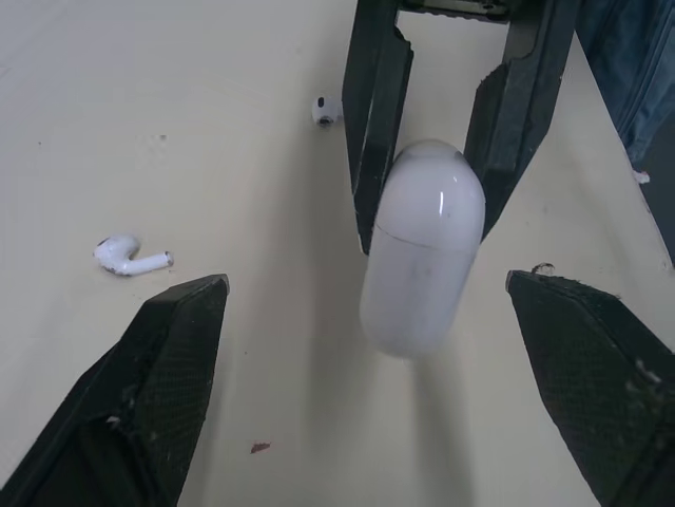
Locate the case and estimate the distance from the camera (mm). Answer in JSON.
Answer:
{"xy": [422, 248], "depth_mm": 75}

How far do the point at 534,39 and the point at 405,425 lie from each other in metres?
0.117

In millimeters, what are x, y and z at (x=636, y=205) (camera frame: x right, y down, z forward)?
(146, -24, 199)

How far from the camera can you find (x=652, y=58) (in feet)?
2.071

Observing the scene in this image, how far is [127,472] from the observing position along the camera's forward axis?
0.198ft

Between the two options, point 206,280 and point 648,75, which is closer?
point 206,280

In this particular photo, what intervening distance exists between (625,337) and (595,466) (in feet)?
0.075

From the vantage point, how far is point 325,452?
133mm

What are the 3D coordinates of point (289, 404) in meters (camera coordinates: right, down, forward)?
(-0.017, 0.051, 0.142)

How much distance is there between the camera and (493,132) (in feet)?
0.284

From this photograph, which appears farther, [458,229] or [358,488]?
[358,488]

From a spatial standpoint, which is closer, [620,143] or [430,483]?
[430,483]

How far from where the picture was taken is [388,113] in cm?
9.2

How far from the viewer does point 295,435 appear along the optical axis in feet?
0.446

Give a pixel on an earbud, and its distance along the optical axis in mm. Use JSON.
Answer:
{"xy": [119, 260], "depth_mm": 171}

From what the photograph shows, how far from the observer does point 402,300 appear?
7.9cm

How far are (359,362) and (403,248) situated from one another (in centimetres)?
8.6

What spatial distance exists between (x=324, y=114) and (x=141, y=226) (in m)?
0.108

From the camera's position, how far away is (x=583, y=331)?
71mm
